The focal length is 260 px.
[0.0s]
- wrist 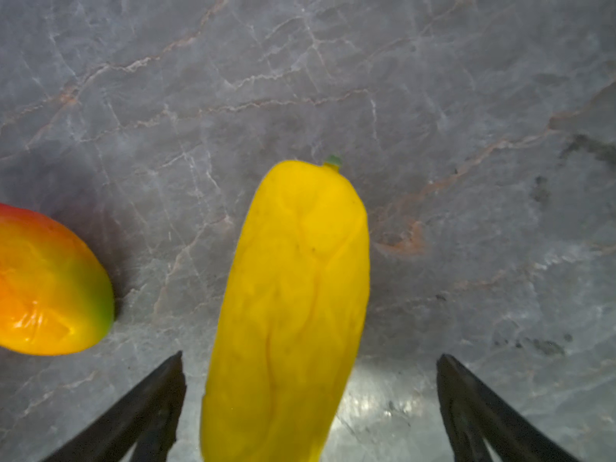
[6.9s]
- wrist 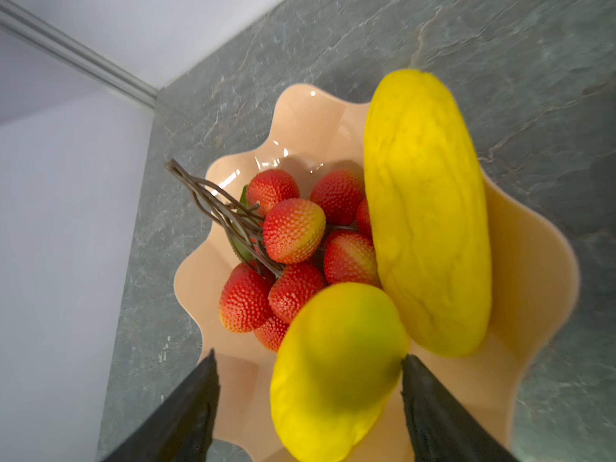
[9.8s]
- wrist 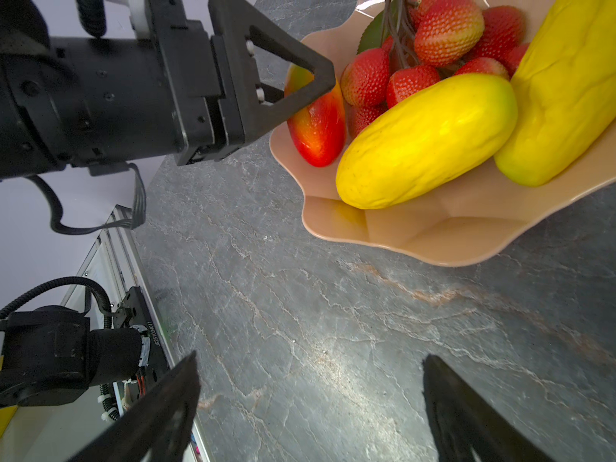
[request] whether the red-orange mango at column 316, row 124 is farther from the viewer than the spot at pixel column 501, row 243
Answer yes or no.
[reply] Yes.
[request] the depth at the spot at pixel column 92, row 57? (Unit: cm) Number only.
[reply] 11.9
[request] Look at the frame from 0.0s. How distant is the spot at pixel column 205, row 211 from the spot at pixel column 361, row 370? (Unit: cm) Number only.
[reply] 9.8
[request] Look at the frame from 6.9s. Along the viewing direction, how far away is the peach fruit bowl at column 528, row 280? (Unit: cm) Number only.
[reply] 10.4
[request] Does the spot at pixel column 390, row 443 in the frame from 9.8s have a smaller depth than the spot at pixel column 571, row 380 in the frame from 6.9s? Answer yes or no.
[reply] No.
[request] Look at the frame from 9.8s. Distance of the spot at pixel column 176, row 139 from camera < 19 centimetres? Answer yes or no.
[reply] Yes.
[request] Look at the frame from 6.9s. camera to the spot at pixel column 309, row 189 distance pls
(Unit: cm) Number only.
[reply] 22.4
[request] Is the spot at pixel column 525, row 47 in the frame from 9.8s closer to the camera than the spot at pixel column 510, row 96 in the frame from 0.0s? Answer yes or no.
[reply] No.
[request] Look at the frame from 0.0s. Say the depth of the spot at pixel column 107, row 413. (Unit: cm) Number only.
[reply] 7.1
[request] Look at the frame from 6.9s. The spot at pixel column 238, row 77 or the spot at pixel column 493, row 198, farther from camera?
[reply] spot at pixel column 238, row 77
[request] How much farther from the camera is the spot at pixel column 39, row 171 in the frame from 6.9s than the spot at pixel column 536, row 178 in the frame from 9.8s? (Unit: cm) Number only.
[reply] 28.6
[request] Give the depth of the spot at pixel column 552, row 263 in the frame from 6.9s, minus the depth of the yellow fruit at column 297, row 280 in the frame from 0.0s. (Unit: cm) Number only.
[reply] 2.8
